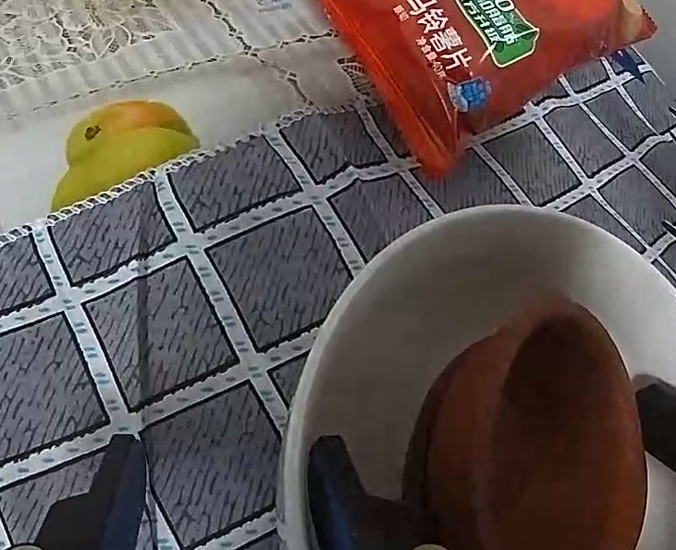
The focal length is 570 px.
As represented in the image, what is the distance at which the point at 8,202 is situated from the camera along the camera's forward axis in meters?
0.150

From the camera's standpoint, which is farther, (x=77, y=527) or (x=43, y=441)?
(x=43, y=441)

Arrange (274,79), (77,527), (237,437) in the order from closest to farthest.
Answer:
1. (77,527)
2. (237,437)
3. (274,79)

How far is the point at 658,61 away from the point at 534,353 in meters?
0.405

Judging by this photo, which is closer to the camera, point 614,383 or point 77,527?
point 77,527

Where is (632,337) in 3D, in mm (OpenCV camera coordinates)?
(78, 15, 134)

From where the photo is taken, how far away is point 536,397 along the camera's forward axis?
0.401 feet

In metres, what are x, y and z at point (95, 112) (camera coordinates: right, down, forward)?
(-0.079, -0.056, 0.173)

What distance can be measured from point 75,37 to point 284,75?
8.5 cm

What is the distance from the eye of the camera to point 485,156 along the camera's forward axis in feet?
0.709

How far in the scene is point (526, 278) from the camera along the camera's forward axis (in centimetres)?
13.3

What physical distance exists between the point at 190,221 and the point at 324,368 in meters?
0.082

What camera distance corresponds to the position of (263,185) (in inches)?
6.78

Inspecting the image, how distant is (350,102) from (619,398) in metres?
0.135

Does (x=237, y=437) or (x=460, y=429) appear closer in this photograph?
(x=460, y=429)

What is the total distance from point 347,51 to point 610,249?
0.447ft

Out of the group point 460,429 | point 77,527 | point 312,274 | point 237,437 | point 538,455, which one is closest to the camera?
point 77,527

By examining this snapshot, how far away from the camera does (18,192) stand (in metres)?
0.152

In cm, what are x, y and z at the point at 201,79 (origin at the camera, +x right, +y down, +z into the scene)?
(-4.7, -7.1, 19.4)

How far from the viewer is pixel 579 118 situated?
0.809ft

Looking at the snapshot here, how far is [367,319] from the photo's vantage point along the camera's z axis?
110mm

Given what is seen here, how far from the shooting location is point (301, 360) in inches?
6.15

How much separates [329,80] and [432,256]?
11.1cm
